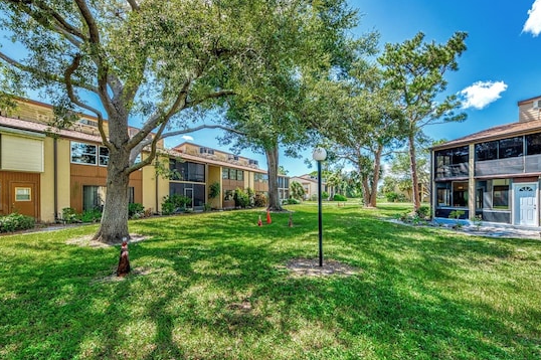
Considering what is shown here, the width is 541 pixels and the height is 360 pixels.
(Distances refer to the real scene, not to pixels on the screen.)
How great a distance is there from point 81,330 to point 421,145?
30345 millimetres

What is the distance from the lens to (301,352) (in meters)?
2.77

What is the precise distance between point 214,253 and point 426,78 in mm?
16479

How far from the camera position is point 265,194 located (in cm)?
3248

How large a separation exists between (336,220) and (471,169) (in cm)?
862

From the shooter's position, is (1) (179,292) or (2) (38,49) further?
(2) (38,49)

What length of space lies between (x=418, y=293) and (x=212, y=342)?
383cm

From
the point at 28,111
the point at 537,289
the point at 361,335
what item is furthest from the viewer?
the point at 28,111

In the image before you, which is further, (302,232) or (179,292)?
(302,232)

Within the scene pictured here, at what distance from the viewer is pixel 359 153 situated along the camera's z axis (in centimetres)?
1695

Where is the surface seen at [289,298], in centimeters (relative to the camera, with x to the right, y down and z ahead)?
(33, 206, 417)

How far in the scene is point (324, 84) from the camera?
11.2 m

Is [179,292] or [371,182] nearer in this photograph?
[179,292]

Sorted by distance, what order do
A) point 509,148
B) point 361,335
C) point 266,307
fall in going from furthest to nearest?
point 509,148
point 266,307
point 361,335

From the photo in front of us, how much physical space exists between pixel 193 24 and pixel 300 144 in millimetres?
8382

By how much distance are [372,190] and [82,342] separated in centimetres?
2823

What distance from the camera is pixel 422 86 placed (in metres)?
15.4

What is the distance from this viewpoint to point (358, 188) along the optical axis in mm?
49541

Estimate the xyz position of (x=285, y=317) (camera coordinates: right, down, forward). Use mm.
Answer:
(225, 2048, 3552)

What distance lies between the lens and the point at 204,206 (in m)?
22.4

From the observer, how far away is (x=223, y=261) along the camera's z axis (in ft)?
20.9

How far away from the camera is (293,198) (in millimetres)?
41293

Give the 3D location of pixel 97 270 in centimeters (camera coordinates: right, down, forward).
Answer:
(-399, 210, 575)
